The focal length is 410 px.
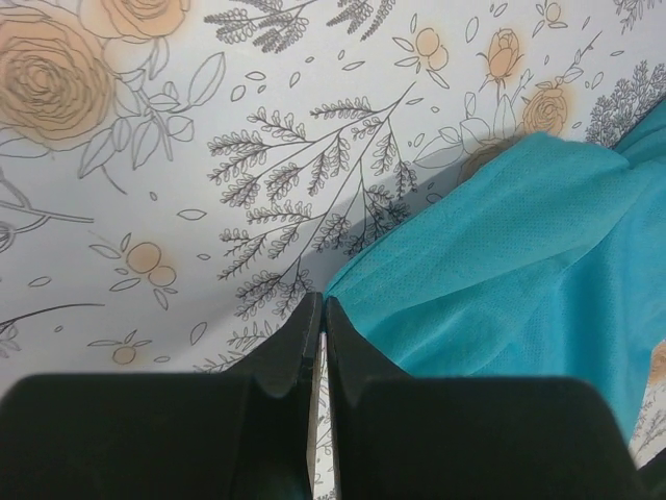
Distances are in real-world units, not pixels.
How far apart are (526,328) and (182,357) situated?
6.57 inches

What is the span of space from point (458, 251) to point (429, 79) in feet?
0.235

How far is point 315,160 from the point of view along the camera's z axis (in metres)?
0.162

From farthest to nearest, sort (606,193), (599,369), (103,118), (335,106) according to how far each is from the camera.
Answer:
(599,369)
(606,193)
(335,106)
(103,118)

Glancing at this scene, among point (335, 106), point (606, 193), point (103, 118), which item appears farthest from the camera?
point (606, 193)

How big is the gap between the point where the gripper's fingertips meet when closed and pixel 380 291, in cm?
2.7

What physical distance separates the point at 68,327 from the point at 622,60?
275 mm

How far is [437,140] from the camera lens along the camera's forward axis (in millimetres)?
178

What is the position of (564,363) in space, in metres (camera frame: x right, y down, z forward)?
(0.132, 0.060, 0.223)

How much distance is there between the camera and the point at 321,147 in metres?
0.161

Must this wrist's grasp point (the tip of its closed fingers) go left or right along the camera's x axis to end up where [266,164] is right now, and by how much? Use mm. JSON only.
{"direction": "left", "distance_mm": 21}

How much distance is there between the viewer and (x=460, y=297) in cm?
18.1

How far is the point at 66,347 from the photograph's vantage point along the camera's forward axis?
0.154 m

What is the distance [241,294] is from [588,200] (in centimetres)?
15.5

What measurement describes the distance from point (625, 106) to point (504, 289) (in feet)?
0.392

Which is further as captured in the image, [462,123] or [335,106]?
[462,123]

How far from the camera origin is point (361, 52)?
15.4 centimetres

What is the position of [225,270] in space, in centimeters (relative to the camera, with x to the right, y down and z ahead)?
(-4.0, 0.7, 16.5)

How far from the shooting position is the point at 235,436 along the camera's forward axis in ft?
0.102

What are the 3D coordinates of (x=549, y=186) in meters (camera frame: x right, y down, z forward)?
(0.099, -0.029, 0.179)

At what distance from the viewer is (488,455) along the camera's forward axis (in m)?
0.029

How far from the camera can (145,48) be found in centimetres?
13.0

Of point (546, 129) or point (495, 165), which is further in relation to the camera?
point (546, 129)

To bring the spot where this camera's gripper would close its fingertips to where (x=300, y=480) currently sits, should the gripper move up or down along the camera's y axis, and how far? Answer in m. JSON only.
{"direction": "down", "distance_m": 0.022}

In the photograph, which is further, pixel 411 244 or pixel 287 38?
pixel 411 244

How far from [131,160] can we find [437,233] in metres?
0.119

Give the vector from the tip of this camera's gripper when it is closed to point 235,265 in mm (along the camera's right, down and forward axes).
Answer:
(-35, -13, 16)
